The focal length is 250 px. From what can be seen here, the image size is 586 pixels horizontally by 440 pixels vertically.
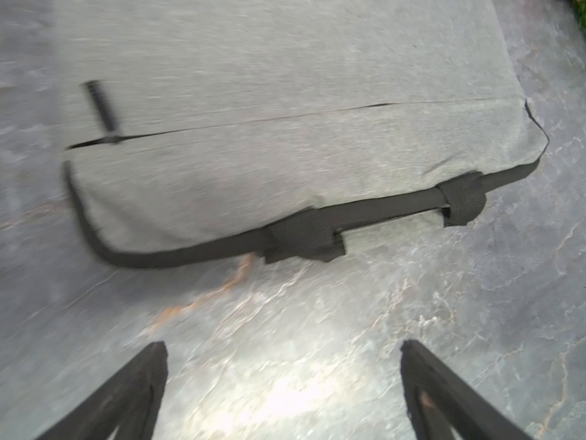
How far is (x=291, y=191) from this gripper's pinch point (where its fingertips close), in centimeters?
9.9

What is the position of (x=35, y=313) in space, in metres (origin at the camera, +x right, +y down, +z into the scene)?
(-0.171, 0.058, 0.153)

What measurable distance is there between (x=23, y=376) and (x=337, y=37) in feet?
1.019

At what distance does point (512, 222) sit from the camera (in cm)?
27.1

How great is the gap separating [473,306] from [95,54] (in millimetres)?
356

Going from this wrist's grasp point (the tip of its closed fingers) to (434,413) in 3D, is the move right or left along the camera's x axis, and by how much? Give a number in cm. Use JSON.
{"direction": "right", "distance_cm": 5.2}

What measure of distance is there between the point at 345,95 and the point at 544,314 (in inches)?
11.27

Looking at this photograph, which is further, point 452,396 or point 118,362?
point 118,362

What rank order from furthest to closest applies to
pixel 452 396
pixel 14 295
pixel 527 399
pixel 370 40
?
pixel 527 399 > pixel 370 40 > pixel 14 295 > pixel 452 396

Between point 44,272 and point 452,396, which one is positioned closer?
point 452,396

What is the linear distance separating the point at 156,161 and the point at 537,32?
470mm

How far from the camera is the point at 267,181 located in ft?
0.540

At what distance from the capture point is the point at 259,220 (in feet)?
0.537

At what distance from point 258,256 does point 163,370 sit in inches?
4.33

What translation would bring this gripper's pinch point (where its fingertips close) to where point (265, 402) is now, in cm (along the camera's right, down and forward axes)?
(-1.5, 7.8, 8.8)

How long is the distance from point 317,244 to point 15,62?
0.256 m

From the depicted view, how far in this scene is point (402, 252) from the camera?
0.231 meters

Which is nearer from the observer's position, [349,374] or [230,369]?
[230,369]

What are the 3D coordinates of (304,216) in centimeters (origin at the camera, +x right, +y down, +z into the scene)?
(0.7, -0.2, 16.9)

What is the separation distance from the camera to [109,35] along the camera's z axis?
15.4 centimetres

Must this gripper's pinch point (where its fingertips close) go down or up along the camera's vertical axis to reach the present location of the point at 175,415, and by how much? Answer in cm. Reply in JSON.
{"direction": "down", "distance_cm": 7.7}

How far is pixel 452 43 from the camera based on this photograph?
0.230 m

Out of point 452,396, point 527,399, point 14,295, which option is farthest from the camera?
point 527,399

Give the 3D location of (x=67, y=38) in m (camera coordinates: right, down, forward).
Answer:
(-0.146, -0.110, 0.148)

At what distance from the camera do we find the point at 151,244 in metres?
0.152

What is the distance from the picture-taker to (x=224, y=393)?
17.7 centimetres

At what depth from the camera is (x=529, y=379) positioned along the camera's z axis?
248 mm
